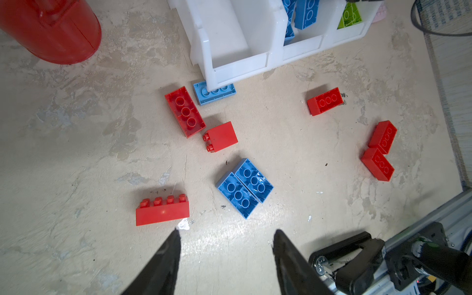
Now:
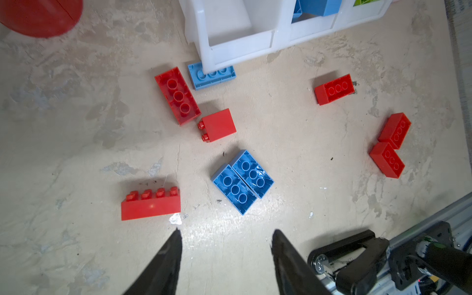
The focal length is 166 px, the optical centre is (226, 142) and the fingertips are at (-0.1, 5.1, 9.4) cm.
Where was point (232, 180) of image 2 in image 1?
[235, 186]
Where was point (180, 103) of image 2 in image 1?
[187, 118]
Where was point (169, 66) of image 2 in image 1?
[176, 86]
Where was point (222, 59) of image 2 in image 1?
[224, 79]
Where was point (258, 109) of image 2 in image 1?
[257, 121]
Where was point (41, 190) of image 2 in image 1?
[62, 200]
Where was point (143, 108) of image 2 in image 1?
[154, 123]
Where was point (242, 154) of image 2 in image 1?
[243, 163]
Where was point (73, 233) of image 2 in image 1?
[90, 239]
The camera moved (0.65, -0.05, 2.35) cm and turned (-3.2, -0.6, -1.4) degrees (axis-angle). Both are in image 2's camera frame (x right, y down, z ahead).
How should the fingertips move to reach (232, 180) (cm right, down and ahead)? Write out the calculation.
Same point in image 1: (235, 186)
Lens distortion: small
Without the rotation = (235, 186) rotated by (3.2, 0.6, 1.4) degrees = (236, 176)
Parallax in x = 236 - 232 = 4 px, too small to triangulate
Estimated depth ≈ 22.7 cm
Right of the camera ≈ 0.7 cm
Down from the camera ≈ 4.8 cm
From the fingertips = (right, down, depth) - fingertips = (0.7, 4.8, 22.7) - (-0.1, 5.1, 9.4) = (0.8, -0.3, 13.3) cm
Would closing now pinch that exact spot? no
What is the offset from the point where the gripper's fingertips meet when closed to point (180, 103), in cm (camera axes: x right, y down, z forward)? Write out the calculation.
Same point in image 1: (187, 118)
Lens distortion: small
Without the rotation = (187, 118) rotated by (3.2, 0.6, 1.4) degrees = (189, 108)
Parallax in x = 189 - 180 = 9 px, too small to triangulate
Estimated depth ≈ 21.6 cm
Right of the camera ≈ -6.0 cm
Down from the camera ≈ -4.8 cm
From the fingertips = (right, down, depth) - fingertips = (-6.0, -4.8, 21.6) - (-0.1, 5.1, 9.4) = (-5.9, -9.9, 12.2) cm
Would closing now pinch that exact spot? no
